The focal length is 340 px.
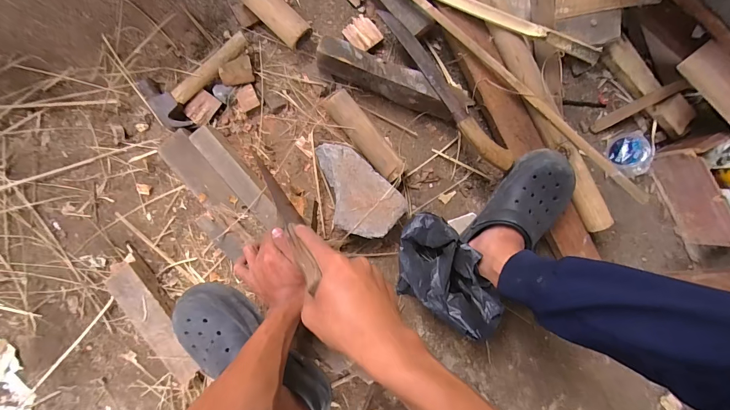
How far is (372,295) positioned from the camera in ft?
0.986

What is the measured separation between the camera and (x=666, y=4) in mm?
596

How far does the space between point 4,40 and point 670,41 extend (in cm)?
116.8

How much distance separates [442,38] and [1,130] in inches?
31.61

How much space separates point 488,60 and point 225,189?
51.0cm

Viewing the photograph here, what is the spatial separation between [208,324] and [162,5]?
0.572 meters

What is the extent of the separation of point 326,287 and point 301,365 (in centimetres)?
27.4

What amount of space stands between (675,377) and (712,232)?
0.458 meters

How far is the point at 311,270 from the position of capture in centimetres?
33.3

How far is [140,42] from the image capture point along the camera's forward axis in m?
0.622

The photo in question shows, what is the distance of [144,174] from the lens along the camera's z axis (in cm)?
62.3

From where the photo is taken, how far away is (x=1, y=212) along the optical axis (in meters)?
0.599

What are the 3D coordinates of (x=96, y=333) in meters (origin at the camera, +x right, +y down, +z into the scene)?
(-0.502, 0.240, 0.642)

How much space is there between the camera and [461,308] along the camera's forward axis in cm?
57.8

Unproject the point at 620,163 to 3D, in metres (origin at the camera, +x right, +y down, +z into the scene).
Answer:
(0.494, -0.080, 0.662)

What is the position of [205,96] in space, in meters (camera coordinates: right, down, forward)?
(-0.295, -0.201, 0.635)

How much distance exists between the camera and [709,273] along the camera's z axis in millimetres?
676

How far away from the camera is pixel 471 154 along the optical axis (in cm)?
67.4
